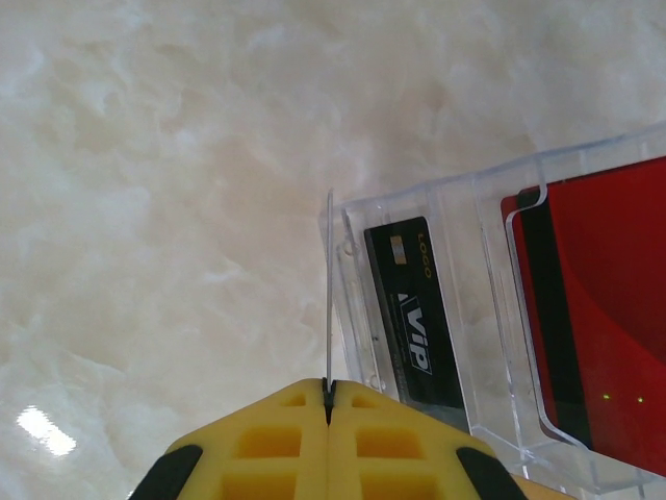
What's the distance from my viewpoint to the card located at 414,313?
Answer:
15.3 cm
Please tell me the depth of the surface at 128,71 as seen from the camera.
Answer:
17.2 cm
So how far is the card located at 414,313 from the surface at 407,92?
Answer:
10.1 cm
What distance is the surface at 419,140 from the camera at?
Answer:
18.7 cm
What's the distance from my viewpoint to the surface at 504,433?
Answer:
19.3 cm
